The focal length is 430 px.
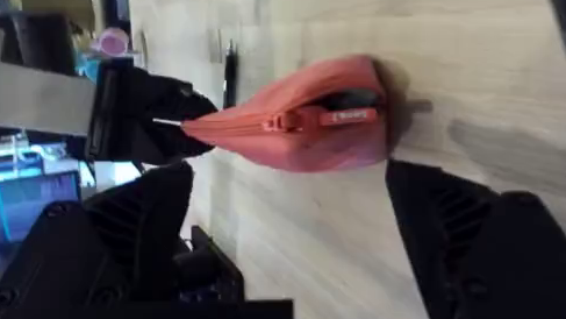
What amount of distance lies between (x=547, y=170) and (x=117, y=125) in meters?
0.365

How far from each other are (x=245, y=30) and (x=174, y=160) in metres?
0.174

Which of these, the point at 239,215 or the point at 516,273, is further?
the point at 239,215

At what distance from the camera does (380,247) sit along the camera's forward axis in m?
0.334

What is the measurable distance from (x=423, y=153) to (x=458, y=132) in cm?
3.2

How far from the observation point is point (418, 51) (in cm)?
27.2

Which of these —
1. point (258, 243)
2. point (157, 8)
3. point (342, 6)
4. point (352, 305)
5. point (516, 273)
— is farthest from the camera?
point (157, 8)

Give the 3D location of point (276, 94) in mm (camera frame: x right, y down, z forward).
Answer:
(-5, -44, 287)

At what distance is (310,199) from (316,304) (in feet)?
0.355

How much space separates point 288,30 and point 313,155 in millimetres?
175

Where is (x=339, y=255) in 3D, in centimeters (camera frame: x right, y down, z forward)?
(5.1, 8.6, 38.6)

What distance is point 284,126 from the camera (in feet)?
0.875

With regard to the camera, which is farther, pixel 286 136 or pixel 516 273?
pixel 286 136

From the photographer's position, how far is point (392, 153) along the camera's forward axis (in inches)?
12.11

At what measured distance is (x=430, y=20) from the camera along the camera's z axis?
26.0 cm

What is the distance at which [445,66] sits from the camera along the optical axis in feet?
0.839

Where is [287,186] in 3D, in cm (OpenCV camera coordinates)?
(0.5, 2.9, 45.2)

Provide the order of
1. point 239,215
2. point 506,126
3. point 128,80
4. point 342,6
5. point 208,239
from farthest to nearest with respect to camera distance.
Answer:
point 208,239 > point 239,215 > point 128,80 > point 342,6 > point 506,126

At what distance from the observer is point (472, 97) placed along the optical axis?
0.243 meters

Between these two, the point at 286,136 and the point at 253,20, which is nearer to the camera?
the point at 286,136

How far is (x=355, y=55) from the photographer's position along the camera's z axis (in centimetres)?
32.5

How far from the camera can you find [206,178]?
0.689 m

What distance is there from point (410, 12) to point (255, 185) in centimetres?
30.8
